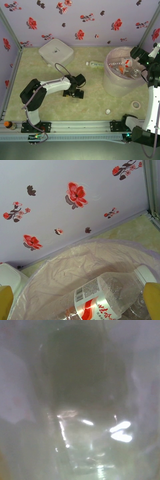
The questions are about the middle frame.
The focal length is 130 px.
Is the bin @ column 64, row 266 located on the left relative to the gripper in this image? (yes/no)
Yes.
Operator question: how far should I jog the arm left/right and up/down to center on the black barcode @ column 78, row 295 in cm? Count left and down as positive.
(0, 10)
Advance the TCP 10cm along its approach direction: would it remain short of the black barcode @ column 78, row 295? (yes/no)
No.
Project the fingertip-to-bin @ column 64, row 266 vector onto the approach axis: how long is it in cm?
15
